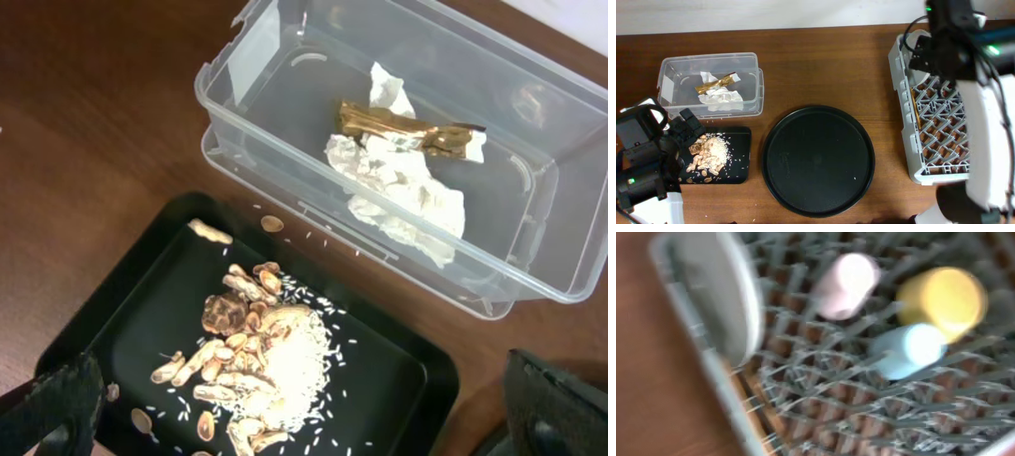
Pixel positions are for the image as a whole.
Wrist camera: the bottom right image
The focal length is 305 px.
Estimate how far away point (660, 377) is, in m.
0.455
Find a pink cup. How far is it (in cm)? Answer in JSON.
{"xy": [845, 282], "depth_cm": 39.9}
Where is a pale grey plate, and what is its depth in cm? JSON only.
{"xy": [710, 291], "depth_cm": 39.5}
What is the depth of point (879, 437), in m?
0.464
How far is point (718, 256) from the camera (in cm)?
36.9
